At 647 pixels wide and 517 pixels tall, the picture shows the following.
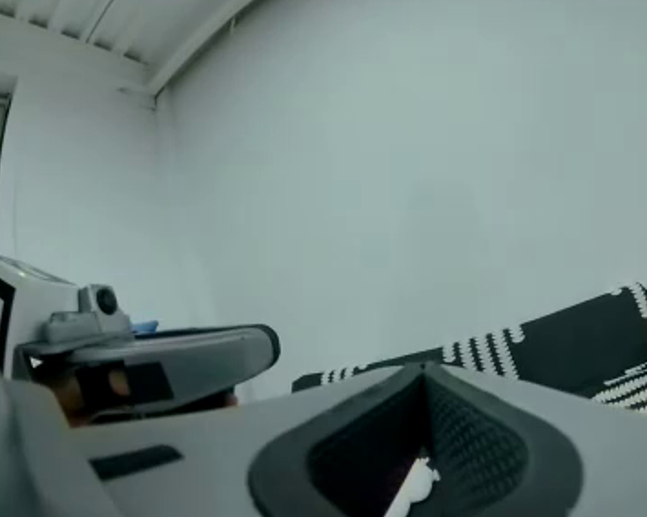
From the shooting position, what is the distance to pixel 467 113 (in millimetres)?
854

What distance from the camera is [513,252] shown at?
0.819m

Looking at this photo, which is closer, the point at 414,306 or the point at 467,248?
the point at 467,248

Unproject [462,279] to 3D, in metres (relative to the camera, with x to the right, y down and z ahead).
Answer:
(0.507, 0.088, 0.937)

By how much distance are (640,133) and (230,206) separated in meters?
1.959

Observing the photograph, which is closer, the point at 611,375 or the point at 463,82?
the point at 611,375

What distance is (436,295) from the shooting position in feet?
3.283

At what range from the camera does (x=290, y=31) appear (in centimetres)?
129.9

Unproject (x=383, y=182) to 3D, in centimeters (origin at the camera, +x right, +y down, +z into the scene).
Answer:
(23.4, -30.8, 107.6)

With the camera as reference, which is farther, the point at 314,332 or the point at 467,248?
the point at 314,332

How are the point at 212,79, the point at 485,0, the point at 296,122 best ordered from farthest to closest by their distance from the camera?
the point at 212,79 → the point at 296,122 → the point at 485,0

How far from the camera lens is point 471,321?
3.059 feet

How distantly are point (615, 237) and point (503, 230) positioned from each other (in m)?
0.422

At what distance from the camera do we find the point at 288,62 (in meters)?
1.311

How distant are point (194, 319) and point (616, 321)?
6.851 feet

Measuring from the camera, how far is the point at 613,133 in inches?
21.50

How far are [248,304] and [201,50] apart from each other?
69.89 inches

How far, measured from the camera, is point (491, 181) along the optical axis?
2.745 feet

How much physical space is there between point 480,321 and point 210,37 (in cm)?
230.9

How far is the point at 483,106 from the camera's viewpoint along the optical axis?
2.673 ft

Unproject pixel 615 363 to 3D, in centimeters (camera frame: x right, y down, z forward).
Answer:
(90.4, 39.0, 54.6)

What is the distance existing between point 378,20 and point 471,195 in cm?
95.8

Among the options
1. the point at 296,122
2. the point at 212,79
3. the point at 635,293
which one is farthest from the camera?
the point at 212,79
